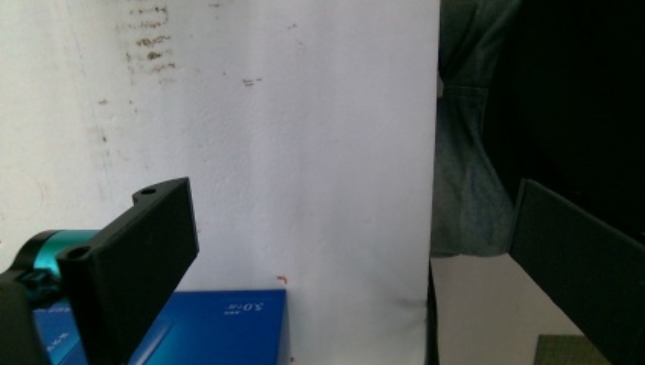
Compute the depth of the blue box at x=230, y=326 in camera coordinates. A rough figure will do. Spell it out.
Twenty-seven centimetres
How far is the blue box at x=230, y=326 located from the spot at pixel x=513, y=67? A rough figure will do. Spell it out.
Thirty-six centimetres
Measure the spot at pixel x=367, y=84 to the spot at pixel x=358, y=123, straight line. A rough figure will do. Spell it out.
Three centimetres
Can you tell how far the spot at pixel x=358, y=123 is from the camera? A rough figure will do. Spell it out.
Twenty-nine centimetres
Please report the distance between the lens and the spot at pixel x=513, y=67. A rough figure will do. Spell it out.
Thirty-three centimetres
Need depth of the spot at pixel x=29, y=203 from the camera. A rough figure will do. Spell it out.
Thirty centimetres
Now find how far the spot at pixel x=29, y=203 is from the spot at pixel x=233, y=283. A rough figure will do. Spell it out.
Twenty centimetres
